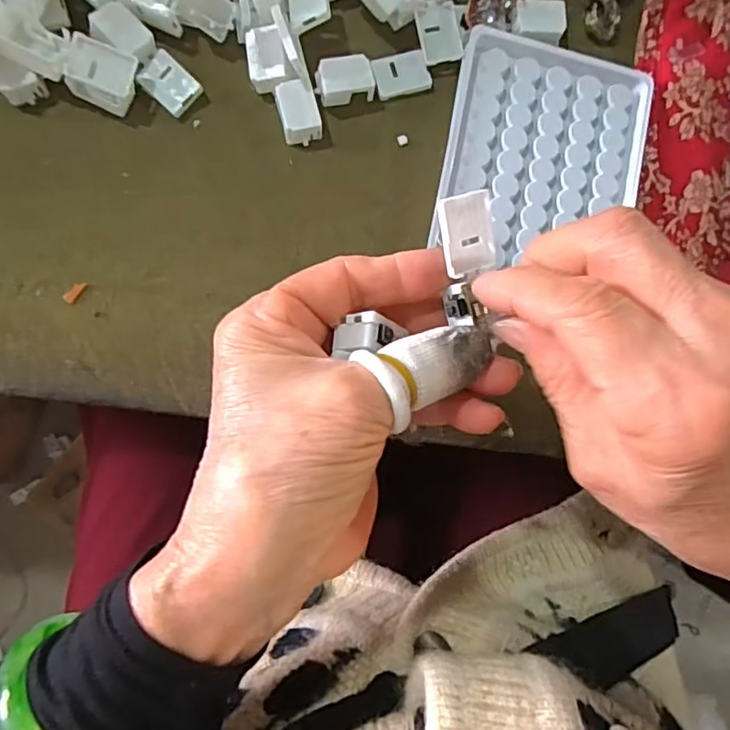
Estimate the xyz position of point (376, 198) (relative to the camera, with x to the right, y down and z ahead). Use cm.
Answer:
(0.5, -8.0, 28.2)

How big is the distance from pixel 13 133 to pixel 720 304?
0.297m

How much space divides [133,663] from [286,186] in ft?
0.676

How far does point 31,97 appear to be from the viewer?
0.272 metres

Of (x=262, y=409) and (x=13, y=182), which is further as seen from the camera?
(x=13, y=182)

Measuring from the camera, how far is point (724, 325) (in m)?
0.152

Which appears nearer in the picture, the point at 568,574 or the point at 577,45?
the point at 577,45

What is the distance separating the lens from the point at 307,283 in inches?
7.80

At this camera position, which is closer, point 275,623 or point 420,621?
point 275,623

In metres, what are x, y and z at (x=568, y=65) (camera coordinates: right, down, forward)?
(0.099, -0.145, 0.285)

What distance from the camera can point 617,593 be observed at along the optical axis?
0.359 m

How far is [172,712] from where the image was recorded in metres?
0.191

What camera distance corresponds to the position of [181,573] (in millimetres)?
176

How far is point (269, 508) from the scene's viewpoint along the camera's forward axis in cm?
16.6

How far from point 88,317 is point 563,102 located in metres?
0.246

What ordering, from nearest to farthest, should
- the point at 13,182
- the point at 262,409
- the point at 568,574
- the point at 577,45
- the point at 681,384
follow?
the point at 681,384
the point at 262,409
the point at 13,182
the point at 577,45
the point at 568,574

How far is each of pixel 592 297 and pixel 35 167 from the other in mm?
253

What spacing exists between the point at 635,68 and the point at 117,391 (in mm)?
297

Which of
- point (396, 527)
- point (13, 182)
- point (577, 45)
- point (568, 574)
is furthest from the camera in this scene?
point (396, 527)

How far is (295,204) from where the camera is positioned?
0.280m

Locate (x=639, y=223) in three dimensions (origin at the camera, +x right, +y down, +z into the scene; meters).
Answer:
(0.078, -0.040, 0.167)

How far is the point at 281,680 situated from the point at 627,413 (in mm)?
210

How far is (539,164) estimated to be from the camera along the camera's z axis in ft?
0.922
